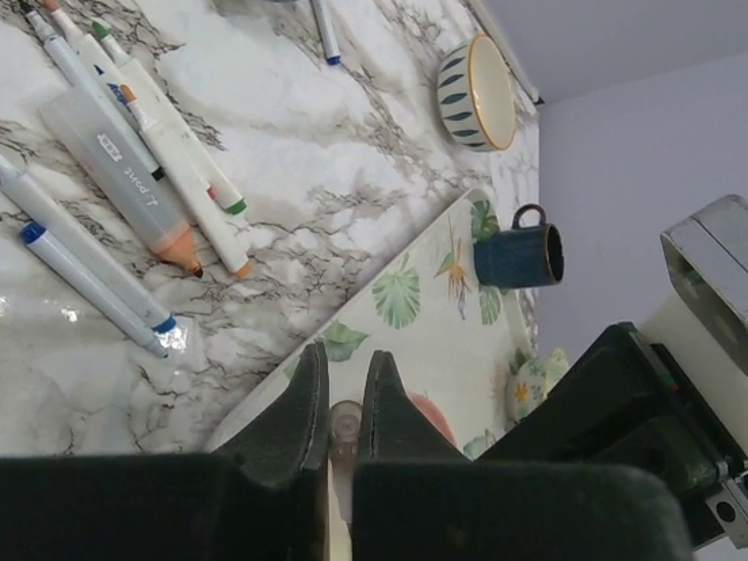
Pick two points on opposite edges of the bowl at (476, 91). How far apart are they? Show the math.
Physical size ≈ 9.8 cm
Edges: (466, 44), (485, 150)
Size in the image = √((485 − 466)² + (150 − 44)²) = 108 px
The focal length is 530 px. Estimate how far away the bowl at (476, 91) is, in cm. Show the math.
Distance from the camera = focal length × physical size ÷ size in the image = 530 × 9.8 ÷ 108 = 48.1 cm
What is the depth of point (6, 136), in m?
0.215
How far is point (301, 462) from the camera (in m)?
0.075
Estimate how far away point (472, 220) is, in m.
0.576
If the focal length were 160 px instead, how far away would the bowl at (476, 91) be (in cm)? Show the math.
Distance from the camera = focal length × physical size ÷ size in the image = 160 × 9.8 ÷ 108 = 14.5 cm
